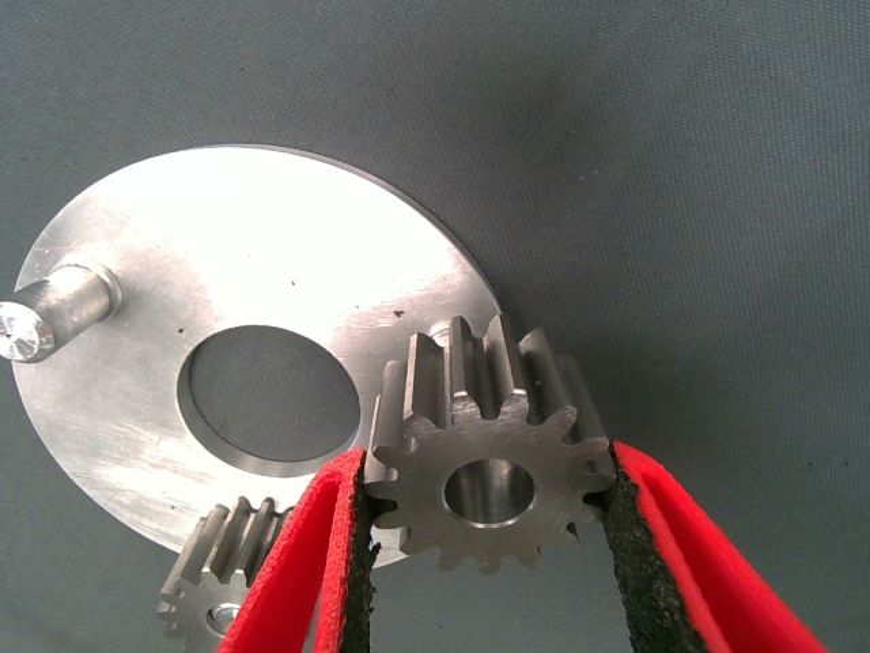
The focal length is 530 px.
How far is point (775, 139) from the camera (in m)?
0.118
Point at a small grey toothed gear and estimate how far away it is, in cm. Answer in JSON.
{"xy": [487, 448], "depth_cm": 8.1}
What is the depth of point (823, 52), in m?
0.111
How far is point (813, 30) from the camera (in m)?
0.109
